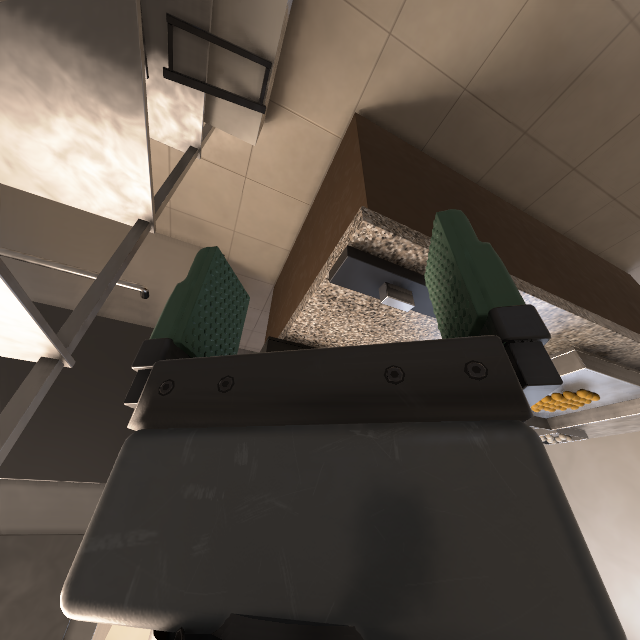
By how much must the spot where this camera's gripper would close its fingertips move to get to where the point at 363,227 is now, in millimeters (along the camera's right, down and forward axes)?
(64, -116, 281)

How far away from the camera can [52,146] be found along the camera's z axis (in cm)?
48.1

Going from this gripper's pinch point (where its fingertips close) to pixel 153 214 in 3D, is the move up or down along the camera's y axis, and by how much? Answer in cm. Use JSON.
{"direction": "up", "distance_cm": 20.9}

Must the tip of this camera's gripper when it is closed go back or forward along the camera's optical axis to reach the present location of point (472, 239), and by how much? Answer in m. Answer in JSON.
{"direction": "back", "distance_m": 0.037}

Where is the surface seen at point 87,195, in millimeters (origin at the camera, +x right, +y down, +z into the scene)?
(-492, -264, 558)

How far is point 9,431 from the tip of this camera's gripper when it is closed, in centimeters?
49.6

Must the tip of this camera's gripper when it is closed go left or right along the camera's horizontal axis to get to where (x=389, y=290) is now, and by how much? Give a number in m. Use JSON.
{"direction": "right", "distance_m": 0.118}

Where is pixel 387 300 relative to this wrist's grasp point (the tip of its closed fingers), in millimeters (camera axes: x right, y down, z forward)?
(114, -6, 328)

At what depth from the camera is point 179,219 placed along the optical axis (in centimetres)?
130.2

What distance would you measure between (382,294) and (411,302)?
0.054m

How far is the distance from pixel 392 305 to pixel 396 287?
0.111 ft

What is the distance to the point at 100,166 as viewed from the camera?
0.508 meters

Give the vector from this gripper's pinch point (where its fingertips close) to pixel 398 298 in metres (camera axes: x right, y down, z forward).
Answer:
(0.133, -0.009, 0.328)

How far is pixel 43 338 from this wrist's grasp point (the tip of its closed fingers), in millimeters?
440

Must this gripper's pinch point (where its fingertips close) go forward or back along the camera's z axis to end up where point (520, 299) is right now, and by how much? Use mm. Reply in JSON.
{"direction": "back", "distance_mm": 54}

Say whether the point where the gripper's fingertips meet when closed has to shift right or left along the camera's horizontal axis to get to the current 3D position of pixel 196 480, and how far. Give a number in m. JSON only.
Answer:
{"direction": "left", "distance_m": 0.030}

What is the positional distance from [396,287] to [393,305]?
0.110 ft

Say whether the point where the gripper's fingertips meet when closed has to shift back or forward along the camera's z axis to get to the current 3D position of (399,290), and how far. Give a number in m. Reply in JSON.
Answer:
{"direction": "forward", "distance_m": 0.342}

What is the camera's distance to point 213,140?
1.013 m

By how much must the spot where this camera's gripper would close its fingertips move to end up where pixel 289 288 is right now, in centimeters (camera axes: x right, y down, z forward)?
(-13.9, -11.2, 104.3)
